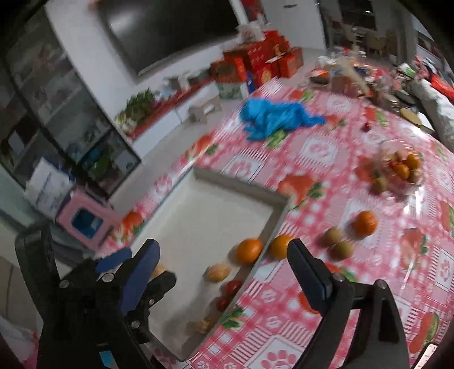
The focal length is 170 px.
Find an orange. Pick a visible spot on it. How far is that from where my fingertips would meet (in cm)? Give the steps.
Where the fingertips would meet: at (224, 242), depth ~ 12.9 cm
Orange: at (249, 249), depth ~ 22.0 cm
Forward = object depth - fingertip depth = 22.0 - 12.9 = 9.1 cm
Right of the fingertips ~ 3.5 cm
Down from the fingertips ~ 3.6 cm
Total distance = sqrt(forward**2 + right**2 + down**2) = sqrt(9.1**2 + 3.5**2 + 3.6**2) = 10.4 cm
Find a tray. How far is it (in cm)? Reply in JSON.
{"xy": [210, 212], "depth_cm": 31.1}
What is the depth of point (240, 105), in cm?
44.5
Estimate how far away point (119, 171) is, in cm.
135.7
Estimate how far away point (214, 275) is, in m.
0.222
